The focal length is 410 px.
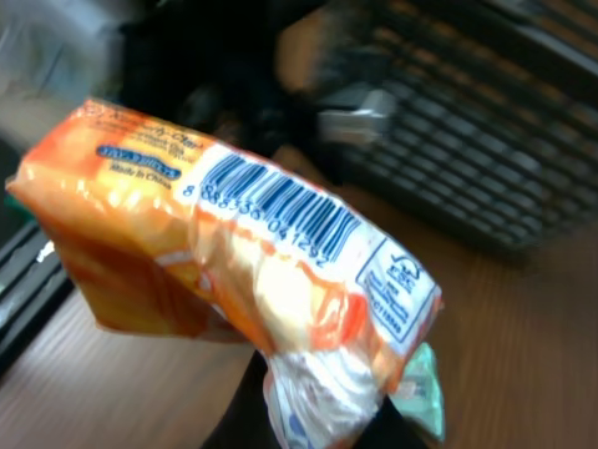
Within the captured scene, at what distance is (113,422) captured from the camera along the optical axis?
330 millimetres

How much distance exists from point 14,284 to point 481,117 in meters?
0.442

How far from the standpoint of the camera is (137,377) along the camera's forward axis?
0.351 m

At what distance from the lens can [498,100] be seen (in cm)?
35.0

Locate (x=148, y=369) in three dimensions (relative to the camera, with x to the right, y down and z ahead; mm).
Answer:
(-133, 128, 357)

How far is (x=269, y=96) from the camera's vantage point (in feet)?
0.997

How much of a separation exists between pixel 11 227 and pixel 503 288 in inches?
21.94

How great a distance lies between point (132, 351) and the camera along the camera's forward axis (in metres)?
0.360

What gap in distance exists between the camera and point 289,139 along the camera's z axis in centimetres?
33.0

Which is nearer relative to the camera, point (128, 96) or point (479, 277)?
point (128, 96)

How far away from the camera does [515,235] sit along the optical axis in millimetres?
478

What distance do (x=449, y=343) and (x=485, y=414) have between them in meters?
0.079

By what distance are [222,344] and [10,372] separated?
6.78 inches

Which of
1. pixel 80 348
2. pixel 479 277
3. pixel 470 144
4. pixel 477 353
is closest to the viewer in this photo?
pixel 80 348

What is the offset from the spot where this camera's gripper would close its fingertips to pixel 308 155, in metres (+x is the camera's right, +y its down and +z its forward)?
(0.009, -0.100, 0.289)

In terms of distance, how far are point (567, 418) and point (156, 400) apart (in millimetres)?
445

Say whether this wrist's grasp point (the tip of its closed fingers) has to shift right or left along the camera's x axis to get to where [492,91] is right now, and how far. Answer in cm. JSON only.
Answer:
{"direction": "right", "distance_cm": 16.7}

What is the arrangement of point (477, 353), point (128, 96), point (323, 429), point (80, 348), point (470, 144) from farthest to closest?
point (477, 353), point (470, 144), point (80, 348), point (128, 96), point (323, 429)

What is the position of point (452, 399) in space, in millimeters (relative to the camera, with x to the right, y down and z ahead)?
(162, 184, 425)

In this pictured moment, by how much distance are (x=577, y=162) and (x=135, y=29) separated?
0.390 m

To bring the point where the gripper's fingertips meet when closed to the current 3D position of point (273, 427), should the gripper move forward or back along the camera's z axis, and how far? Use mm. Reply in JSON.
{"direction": "back", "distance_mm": 28}

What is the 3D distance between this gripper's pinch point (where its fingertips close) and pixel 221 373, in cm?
30.5

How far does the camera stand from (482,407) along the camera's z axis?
43.1 centimetres

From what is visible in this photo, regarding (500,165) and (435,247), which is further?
(435,247)

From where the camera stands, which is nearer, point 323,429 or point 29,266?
point 323,429

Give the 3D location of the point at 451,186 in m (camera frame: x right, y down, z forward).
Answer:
(0.171, -0.043, 0.453)

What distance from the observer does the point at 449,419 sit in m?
0.413
